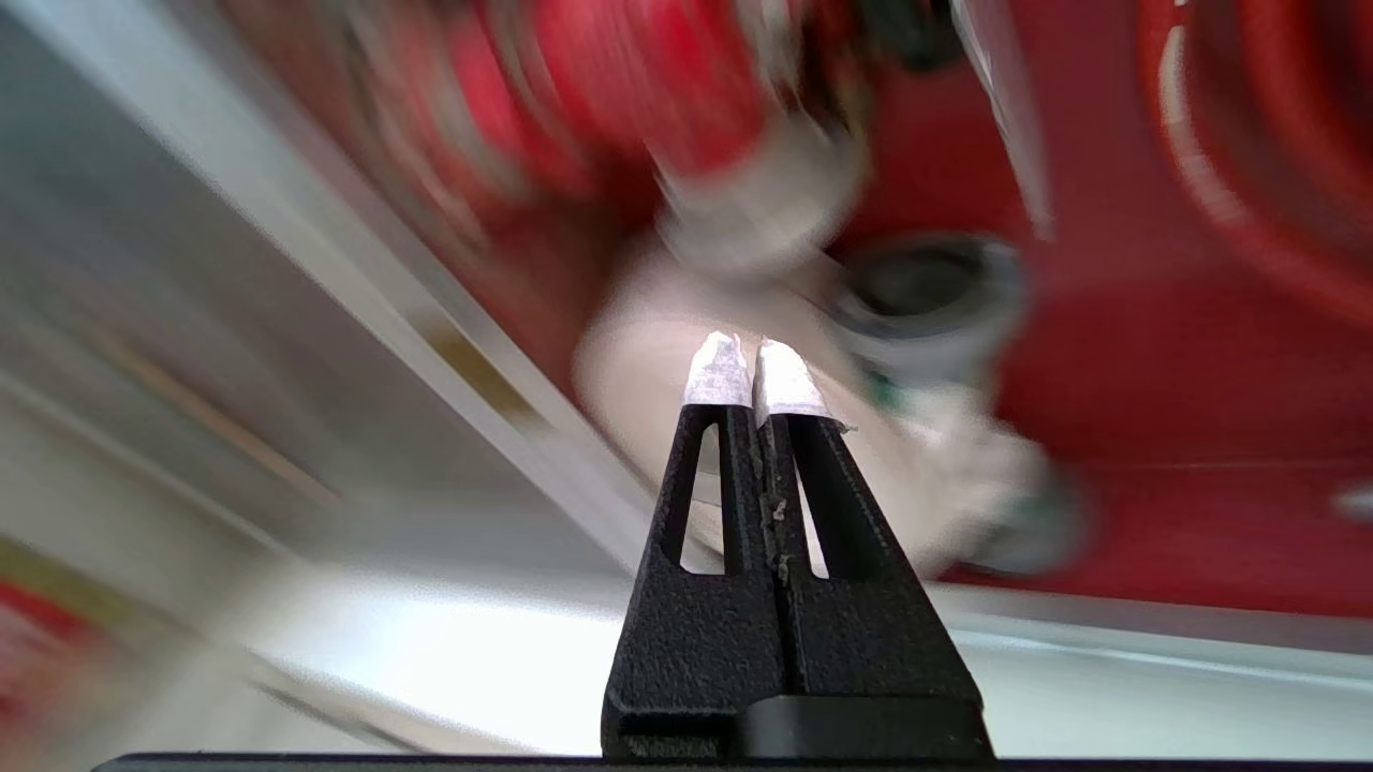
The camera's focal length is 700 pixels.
Looking at the grey round fitting @ [927, 314], how wide is it (mm)? Return JSON.
Answer: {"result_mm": 103}
